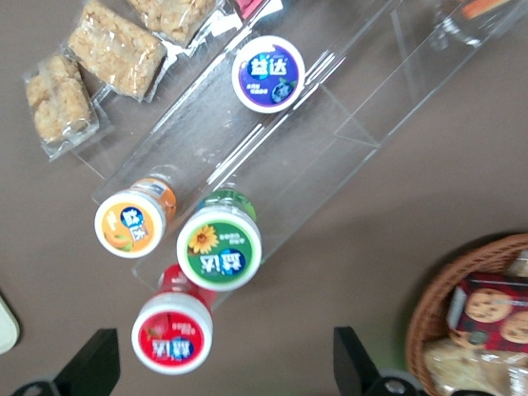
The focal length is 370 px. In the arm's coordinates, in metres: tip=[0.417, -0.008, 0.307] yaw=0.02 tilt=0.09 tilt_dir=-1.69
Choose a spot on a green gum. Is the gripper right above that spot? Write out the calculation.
Green gum: pixel (219, 250)
Spot straight below the gripper: (239, 258)
Offset right in the image ≈ -0.013 m
Offset up in the image ≈ 0.006 m
Image right, in the arm's axes = (cos(yaw), sin(yaw)) = (cos(0.02), sin(0.02)) = (1.000, 0.020)
Image up, in the arm's axes = (-sin(yaw), cos(yaw)) = (-0.020, 1.000)
Move = offset right × image right + offset up × image up = -0.013 × (1.000, 0.020) + 0.006 × (-0.020, 1.000) = (-0.013, 0.006) m
New position = tip + move = (0.417, -0.008) + (-0.013, 0.006) = (0.404, -0.002) m
Distance to move = √((-0.013)² + 0.006²) = 0.014 m
Lined up (within 0.02 m)? 0.014 < 0.02, so yes
